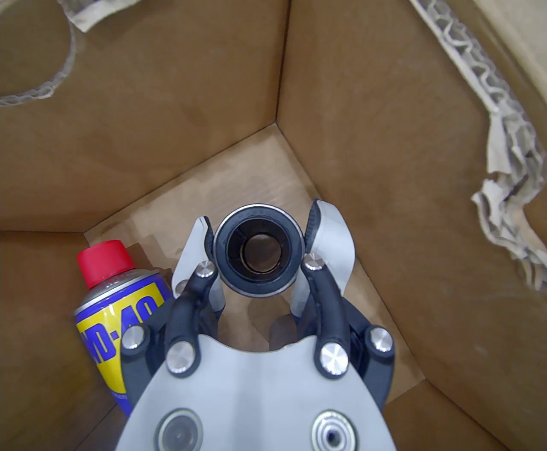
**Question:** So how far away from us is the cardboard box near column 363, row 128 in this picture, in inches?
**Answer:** 3.7 inches

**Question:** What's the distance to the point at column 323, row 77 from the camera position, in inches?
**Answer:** 4.0 inches

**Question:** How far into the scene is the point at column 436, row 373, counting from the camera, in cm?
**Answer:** 15.1 centimeters

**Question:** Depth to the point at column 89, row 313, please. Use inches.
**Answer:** 4.8 inches

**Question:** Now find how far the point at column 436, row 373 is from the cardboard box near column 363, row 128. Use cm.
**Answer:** 20.4 centimeters

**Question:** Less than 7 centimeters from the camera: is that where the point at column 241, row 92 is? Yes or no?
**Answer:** no

